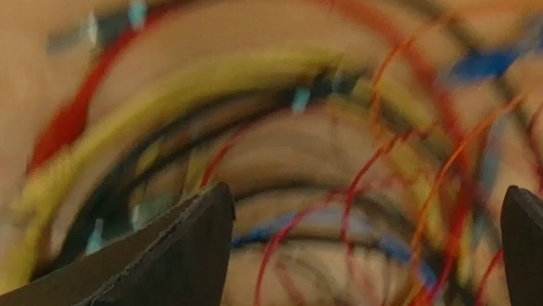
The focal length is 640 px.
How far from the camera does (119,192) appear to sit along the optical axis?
0.291 meters

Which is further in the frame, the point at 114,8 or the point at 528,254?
the point at 114,8

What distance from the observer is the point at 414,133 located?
31.9cm

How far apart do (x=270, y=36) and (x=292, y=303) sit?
128mm

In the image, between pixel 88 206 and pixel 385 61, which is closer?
pixel 88 206

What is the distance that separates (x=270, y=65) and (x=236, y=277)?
0.101 metres

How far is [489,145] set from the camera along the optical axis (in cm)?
32.7

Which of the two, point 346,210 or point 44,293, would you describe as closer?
point 44,293

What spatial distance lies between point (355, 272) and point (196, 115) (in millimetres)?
106

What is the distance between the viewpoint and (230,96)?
30.3cm

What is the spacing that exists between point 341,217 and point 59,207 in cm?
12.6

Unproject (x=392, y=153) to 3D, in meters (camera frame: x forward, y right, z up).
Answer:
(0.317, 0.062, 0.000)

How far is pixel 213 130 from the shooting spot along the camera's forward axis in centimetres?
30.1

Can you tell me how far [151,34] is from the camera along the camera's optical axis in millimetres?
305

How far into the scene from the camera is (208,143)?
301 mm

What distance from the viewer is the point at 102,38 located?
30.2cm

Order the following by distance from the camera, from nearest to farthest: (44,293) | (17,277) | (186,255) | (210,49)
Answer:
1. (44,293)
2. (186,255)
3. (17,277)
4. (210,49)

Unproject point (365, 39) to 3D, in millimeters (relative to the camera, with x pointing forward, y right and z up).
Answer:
(320, 49, 58)

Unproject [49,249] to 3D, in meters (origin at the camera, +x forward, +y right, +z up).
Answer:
(0.286, -0.092, -0.040)

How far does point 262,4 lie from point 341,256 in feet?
0.423

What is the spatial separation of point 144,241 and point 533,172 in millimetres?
275

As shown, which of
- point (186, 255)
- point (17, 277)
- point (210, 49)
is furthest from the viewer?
point (210, 49)

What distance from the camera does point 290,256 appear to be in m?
0.304
